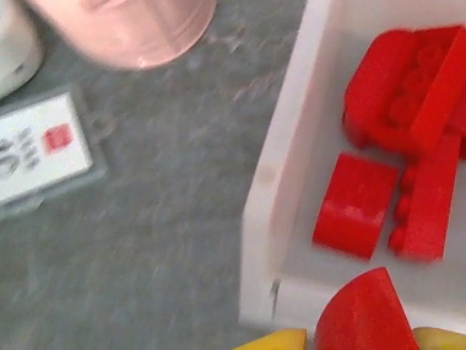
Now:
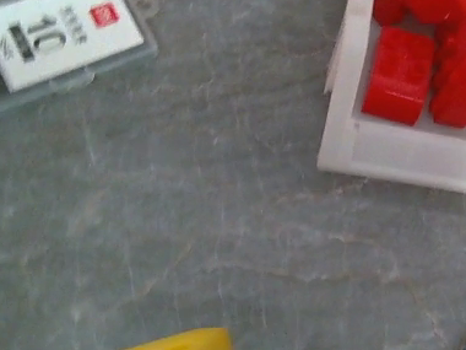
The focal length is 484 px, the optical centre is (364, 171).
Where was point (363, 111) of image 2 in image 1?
[314, 242]
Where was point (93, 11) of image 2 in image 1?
[49, 134]
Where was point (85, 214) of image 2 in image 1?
[17, 344]
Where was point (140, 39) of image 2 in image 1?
[89, 163]
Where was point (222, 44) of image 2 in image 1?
[176, 164]
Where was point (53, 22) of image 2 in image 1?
[7, 147]
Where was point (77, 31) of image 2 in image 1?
[31, 155]
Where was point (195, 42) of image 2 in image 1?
[149, 161]
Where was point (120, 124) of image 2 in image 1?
[64, 249]
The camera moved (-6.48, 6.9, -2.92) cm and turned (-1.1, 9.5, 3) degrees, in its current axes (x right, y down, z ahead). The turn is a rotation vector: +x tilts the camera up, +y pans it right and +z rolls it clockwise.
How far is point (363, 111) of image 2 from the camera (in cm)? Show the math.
Same point in image 1: (314, 242)
Lens distortion: small
With the camera's turn undone = (314, 242) rotated by (1.1, -9.5, -3) degrees = (235, 239)
Parallax in x = 235 - 363 = -128 px
Pixels from centre = 235 - 364 = -129 px
Depth = (focal length × move right - pixels from centre × move ahead) / parallax = (484 × (-6.48) - (-129) × (-2.92)) / (-128) = (-3136.32 - 376.68) / (-128) = -3513 / (-128) = 27.4 cm
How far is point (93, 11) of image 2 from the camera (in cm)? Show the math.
Same point in image 1: (49, 134)
Lens distortion: small
With the camera's turn undone = (49, 134) rotated by (1.1, -9.5, -3) degrees = (-83, 140)
Parallax in x = -83 - 93 = -176 px
Pixels from centre = -83 - 364 = -447 px
Depth = (focal length × move right - pixels from centre × move ahead) / parallax = (484 × (-6.48) - (-447) × (-2.92)) / (-176) = (-3136.32 - 1305.24) / (-176) = -4441.56 / (-176) = 25.2 cm
